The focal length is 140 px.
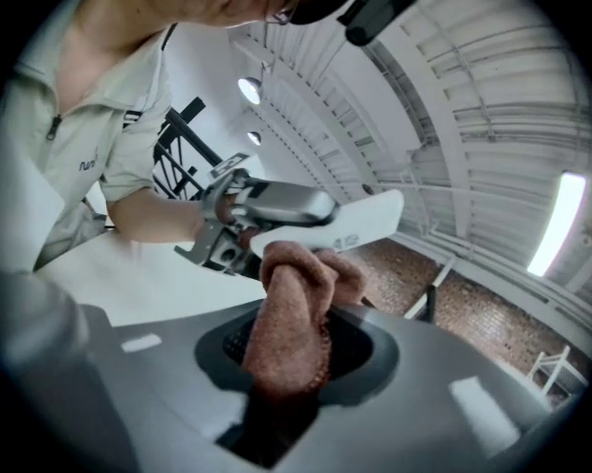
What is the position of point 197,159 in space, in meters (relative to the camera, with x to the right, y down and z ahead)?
(-3.174, -2.452, 3.768)

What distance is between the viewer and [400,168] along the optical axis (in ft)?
6.801

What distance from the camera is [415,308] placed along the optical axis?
1779 mm

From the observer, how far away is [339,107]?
193.5cm

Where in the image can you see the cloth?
(290, 321)

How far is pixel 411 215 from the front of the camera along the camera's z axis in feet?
8.912

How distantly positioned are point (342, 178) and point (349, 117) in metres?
2.268

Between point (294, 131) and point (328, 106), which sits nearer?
point (328, 106)

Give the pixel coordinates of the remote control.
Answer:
(336,229)

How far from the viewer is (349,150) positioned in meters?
2.546

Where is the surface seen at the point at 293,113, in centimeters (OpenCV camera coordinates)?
(-8.8, -325.6, 309.7)

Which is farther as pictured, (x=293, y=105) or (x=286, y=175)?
(x=286, y=175)

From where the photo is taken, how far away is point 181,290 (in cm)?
195.6

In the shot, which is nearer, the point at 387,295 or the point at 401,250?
the point at 387,295

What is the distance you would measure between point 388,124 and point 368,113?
12.49 inches

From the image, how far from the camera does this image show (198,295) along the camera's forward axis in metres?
2.091

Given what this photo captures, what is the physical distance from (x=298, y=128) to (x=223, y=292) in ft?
14.829

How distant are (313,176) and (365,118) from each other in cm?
478.6

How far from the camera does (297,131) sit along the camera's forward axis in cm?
376.7
